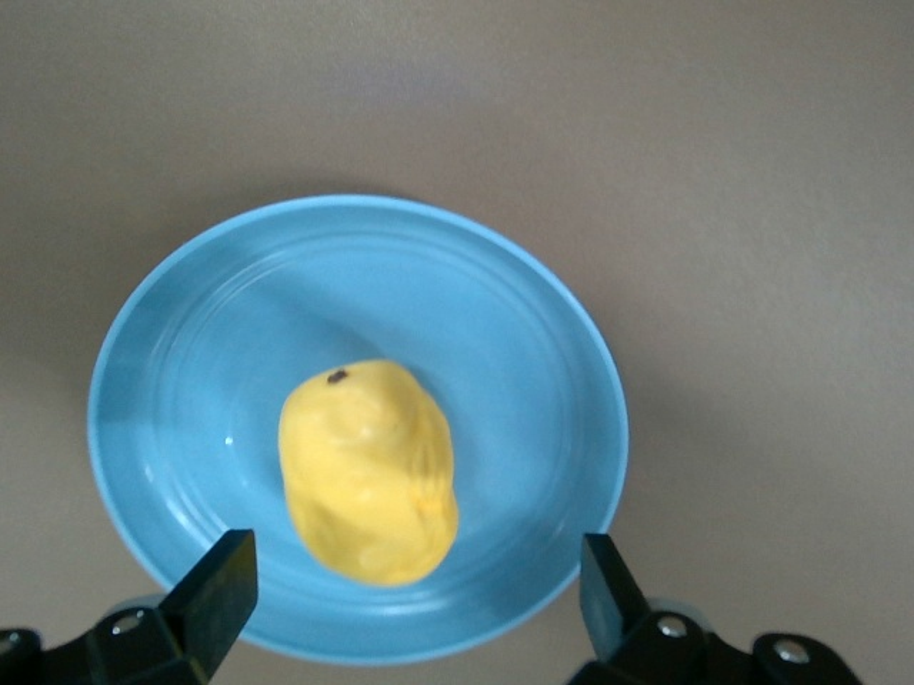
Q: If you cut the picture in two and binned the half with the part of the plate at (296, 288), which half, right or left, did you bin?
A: left
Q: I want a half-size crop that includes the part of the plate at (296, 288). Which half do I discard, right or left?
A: right
